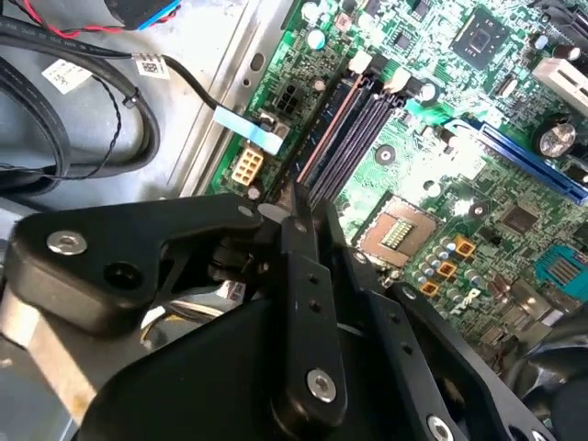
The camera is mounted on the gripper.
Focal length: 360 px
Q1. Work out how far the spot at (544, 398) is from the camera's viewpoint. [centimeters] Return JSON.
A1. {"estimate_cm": 20.8}

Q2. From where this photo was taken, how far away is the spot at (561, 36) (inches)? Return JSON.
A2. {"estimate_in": 7.2}

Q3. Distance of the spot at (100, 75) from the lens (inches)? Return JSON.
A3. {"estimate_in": 6.7}

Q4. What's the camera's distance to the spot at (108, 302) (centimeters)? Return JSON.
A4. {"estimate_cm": 6.1}

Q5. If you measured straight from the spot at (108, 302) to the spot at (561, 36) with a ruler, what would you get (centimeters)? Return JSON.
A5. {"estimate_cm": 23.4}

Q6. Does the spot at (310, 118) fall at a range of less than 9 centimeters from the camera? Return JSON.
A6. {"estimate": false}

